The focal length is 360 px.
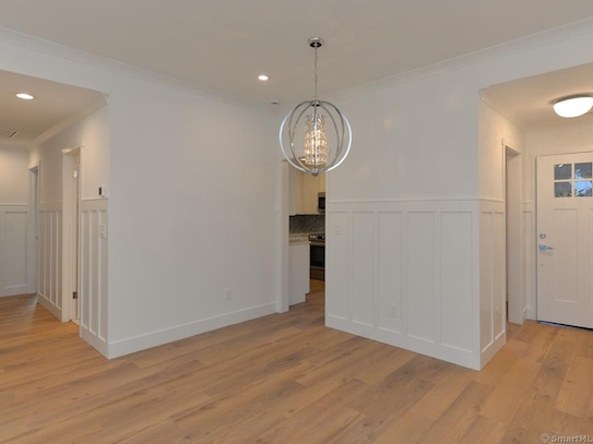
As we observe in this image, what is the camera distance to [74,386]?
2.87 metres

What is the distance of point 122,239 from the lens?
3.45 meters

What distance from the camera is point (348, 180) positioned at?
13.3 feet

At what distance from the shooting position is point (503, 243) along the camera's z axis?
3.69 meters

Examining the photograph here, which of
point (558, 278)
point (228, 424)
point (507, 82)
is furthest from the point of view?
point (558, 278)

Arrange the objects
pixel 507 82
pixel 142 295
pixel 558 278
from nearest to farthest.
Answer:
pixel 507 82 → pixel 142 295 → pixel 558 278

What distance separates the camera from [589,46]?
8.40 feet

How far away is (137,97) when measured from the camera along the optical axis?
11.6 ft

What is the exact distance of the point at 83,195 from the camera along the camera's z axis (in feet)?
12.7

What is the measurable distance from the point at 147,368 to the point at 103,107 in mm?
2462

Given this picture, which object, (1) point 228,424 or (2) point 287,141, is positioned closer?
(1) point 228,424

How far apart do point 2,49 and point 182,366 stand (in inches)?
113

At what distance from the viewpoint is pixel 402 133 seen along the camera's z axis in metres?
3.59

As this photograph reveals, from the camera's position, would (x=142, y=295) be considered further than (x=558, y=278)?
No

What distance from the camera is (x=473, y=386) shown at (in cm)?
280

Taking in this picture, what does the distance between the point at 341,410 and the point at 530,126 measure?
3973 millimetres

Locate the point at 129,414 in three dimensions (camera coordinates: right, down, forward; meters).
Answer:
(-1.13, 1.30, 2.48)

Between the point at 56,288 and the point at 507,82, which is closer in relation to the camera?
the point at 507,82

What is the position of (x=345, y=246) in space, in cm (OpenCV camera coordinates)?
(56, 27, 410)

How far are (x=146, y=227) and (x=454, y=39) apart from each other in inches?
126

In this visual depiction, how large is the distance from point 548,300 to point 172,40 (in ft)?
16.2

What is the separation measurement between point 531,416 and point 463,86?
8.66 feet

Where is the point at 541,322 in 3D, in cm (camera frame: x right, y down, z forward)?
(300, 123, 436)
